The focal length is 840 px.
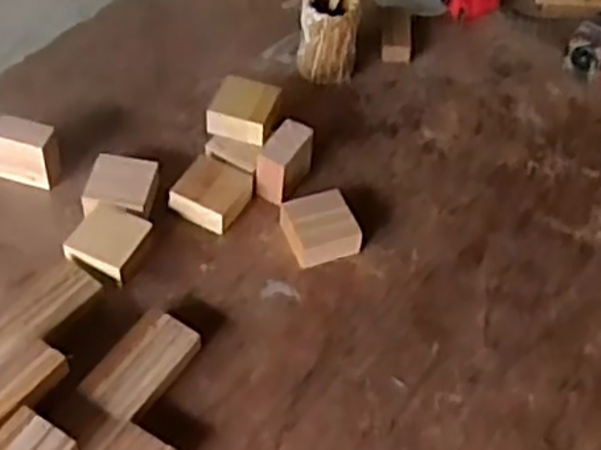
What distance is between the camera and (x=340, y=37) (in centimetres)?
91.0

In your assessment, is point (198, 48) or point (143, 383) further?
point (198, 48)

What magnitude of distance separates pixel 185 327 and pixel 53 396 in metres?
0.124

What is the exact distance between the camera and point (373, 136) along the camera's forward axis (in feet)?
3.015

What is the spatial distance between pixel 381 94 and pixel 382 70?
0.121ft

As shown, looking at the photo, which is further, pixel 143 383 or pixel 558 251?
pixel 558 251

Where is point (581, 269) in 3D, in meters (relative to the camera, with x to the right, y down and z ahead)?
(0.274, 0.044, 0.820)

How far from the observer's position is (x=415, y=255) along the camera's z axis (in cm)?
81.9

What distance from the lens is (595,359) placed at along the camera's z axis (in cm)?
75.8

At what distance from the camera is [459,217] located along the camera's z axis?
2.787ft

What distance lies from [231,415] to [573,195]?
0.431m

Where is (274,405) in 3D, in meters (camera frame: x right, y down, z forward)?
(-0.023, 0.154, 0.712)

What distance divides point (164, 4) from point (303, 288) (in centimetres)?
41.1

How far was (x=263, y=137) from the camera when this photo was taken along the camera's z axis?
2.773ft

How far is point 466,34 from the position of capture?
1.022 meters

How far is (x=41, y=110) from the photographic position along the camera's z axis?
889mm

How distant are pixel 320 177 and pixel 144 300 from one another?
228 millimetres

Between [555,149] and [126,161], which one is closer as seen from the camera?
[126,161]

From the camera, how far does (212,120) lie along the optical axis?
2.786ft

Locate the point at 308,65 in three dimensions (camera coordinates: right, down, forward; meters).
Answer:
(0.009, -0.179, 0.945)

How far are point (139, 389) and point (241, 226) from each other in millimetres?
208

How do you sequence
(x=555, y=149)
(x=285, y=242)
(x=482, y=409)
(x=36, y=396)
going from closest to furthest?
(x=36, y=396)
(x=482, y=409)
(x=285, y=242)
(x=555, y=149)

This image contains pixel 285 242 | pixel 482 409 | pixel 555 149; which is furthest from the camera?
pixel 555 149
